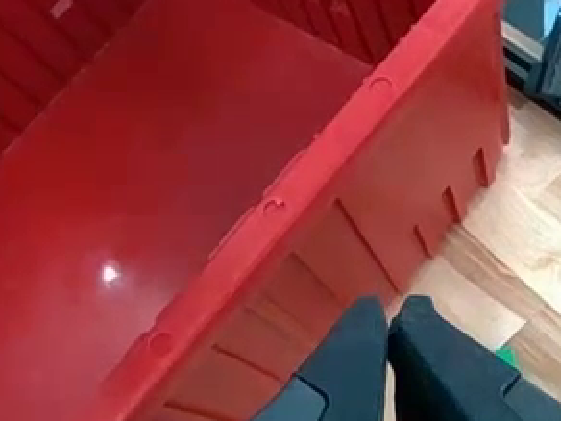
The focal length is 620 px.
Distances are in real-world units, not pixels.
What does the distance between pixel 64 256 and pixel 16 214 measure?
0.067 m

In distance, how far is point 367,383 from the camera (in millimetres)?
72

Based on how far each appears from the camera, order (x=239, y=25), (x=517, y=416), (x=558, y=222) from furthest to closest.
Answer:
(x=239, y=25)
(x=558, y=222)
(x=517, y=416)

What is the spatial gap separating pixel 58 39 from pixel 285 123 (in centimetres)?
21.8

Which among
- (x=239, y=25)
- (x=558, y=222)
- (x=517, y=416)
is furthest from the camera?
(x=239, y=25)

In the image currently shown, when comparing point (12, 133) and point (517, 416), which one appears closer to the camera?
point (517, 416)

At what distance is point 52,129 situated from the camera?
536 millimetres

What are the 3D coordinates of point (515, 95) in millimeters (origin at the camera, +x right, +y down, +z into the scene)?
(176, -86, 453)

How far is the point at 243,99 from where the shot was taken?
47.7 cm

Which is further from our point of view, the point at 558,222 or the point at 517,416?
the point at 558,222

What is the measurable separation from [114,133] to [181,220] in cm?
11.0

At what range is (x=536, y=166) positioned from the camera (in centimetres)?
42.3

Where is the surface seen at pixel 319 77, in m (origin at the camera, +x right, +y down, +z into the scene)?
(0.029, -0.096, 0.455)

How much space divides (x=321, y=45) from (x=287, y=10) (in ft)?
0.123

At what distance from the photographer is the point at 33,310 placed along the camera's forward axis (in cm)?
46.3

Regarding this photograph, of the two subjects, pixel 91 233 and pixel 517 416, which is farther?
pixel 91 233

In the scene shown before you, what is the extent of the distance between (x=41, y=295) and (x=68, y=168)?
0.105 meters

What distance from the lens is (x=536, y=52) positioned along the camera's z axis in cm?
44.7

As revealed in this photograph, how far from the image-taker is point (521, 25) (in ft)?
1.533

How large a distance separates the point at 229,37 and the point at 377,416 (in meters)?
0.474

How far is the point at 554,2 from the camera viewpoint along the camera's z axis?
0.456m

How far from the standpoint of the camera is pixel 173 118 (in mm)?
494

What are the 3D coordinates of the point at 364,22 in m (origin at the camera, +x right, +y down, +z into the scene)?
(0.054, -0.120, 0.396)
